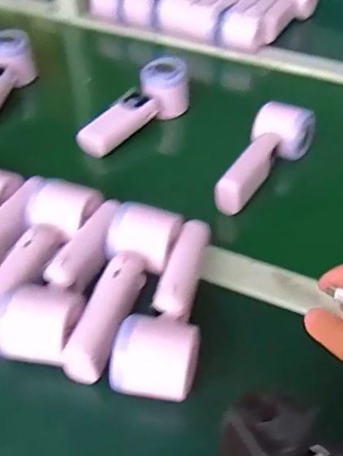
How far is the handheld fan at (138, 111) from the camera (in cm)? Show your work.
Edges: (90, 155), (185, 61)
Physical size: about 16.6 cm
Apparent size = sqrt((185 - 90)^2 + (155 - 61)^2) = 134 px
Focal length: about 500 px
Depth = focal length * physical size / apparent size = 500 * 16.6 / 134 = 61.9 cm
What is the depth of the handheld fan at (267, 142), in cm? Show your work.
Edges: (297, 106), (233, 215)
Physical size: about 14.0 cm
Apparent size = sqrt((297 - 233)^2 + (215 - 106)^2) = 126 px
Depth = focal length * physical size / apparent size = 500 * 14.0 / 126 = 55.6 cm
